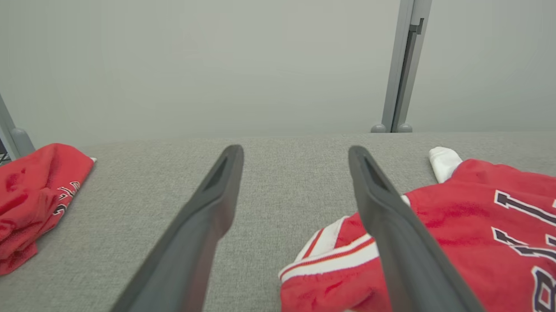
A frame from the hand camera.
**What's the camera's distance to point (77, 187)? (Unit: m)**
Depth: 0.320 m.

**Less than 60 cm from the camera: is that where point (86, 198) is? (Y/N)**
Y

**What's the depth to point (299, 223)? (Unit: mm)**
Roughly 252 mm.

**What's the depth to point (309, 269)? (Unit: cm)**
It's about 17.5 cm away.

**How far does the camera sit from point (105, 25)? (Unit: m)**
0.608 m or so.

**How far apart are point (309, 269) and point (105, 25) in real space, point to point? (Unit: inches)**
I get 27.1 in.

